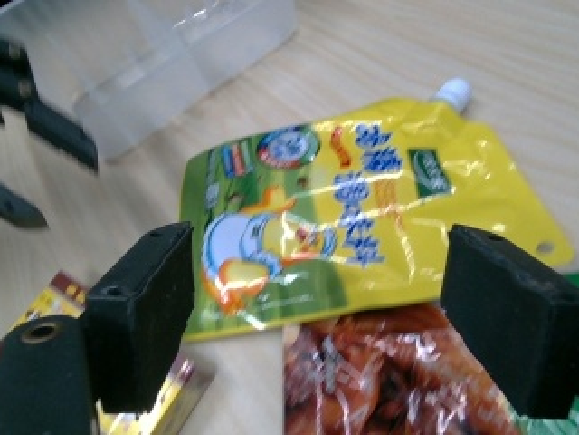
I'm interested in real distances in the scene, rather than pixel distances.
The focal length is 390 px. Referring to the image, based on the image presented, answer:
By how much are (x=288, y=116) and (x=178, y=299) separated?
23.7cm

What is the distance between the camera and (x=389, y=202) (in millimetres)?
221

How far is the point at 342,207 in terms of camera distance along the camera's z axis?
0.730 ft

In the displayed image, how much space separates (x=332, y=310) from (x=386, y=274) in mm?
33

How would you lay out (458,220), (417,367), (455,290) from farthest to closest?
1. (458,220)
2. (417,367)
3. (455,290)

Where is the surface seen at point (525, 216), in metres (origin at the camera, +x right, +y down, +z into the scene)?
(0.120, 0.000, 0.201)

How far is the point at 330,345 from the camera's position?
0.19 m

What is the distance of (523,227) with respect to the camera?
19.8cm

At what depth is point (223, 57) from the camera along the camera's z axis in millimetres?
322

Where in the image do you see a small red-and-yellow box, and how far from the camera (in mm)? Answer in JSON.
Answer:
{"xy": [67, 299], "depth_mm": 226}

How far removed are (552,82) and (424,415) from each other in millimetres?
227

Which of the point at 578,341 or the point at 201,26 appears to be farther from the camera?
the point at 201,26

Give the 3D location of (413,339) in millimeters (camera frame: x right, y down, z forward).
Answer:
(57, 57, 183)

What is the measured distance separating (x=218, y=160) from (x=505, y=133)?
185 millimetres

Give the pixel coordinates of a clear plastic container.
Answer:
(170, 55)

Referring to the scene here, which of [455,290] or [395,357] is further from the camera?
[395,357]

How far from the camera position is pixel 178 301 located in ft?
0.28

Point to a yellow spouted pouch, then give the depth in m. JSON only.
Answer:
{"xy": [350, 218], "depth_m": 0.220}

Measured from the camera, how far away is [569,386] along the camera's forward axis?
0.07 m

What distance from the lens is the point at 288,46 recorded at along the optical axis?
13.92 inches

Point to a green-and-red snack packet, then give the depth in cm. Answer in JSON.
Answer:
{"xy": [386, 381], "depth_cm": 17.5}
